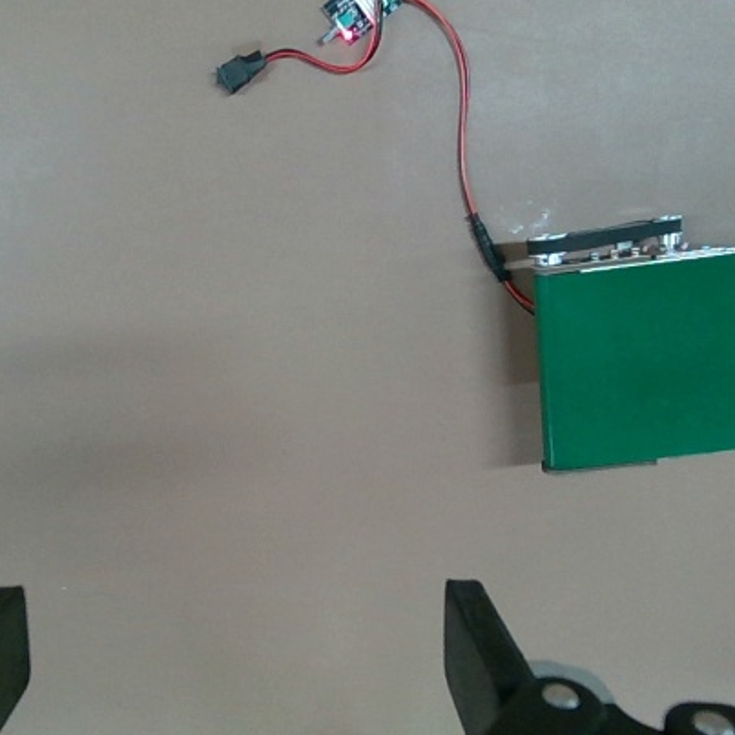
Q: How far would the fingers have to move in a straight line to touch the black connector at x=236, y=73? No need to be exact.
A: 0.45 m
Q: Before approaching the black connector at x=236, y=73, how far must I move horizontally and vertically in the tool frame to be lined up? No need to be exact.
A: left 0.03 m and up 0.22 m
